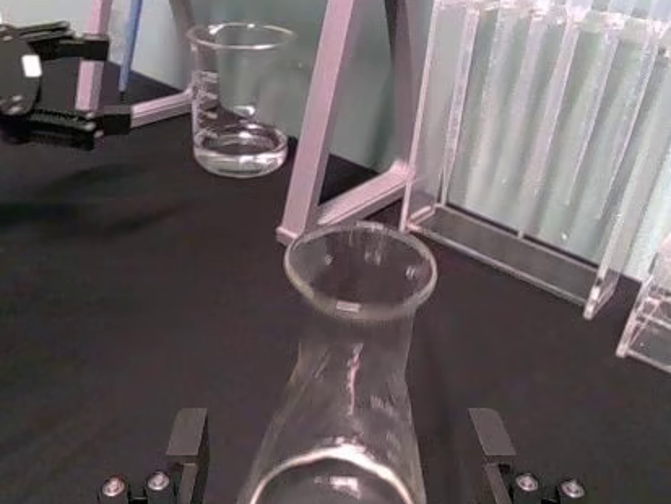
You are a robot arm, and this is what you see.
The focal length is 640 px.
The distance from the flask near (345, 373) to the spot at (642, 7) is 30 centimetres.
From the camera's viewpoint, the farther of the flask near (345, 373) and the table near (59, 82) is the table.
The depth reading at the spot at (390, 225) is 51 centimetres.
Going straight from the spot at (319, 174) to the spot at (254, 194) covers 10 centimetres.
